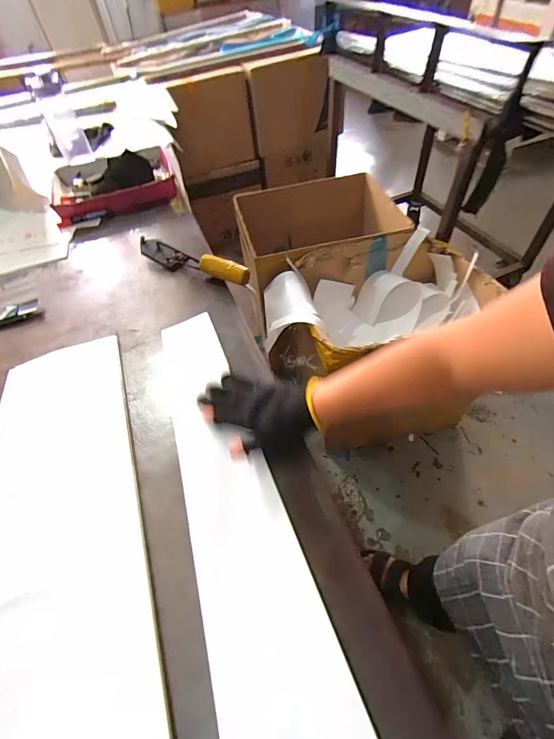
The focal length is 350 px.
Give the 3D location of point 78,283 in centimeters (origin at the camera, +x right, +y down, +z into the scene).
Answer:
(-42.0, -18.2, 74.5)

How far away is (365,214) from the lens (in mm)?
1426

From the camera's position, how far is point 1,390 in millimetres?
584

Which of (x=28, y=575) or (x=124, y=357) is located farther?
(x=124, y=357)

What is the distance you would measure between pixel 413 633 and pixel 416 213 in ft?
6.08

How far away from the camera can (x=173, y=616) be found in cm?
38.2

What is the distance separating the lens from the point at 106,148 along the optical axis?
1.19 metres

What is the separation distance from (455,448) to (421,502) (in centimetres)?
22.8

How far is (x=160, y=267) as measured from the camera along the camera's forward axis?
0.74m

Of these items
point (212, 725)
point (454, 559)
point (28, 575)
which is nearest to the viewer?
point (212, 725)

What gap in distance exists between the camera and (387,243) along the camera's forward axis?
3.668ft

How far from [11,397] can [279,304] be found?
0.74 m

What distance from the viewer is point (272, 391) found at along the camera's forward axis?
50.1 cm

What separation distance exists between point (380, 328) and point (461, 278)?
11.14 inches

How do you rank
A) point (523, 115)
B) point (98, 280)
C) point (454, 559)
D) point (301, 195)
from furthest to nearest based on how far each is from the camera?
point (301, 195) > point (523, 115) > point (98, 280) > point (454, 559)

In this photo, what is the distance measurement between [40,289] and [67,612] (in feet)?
2.00

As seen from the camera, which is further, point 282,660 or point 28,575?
point 28,575

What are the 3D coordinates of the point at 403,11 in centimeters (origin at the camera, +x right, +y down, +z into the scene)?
(38.6, -109.4, 107.7)

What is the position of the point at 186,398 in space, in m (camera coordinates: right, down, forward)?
(-0.137, 0.045, 0.535)

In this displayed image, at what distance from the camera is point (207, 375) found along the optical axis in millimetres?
547

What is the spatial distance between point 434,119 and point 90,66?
6.935 feet

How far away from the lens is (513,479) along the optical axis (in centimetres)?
115.3

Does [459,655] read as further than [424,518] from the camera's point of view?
No
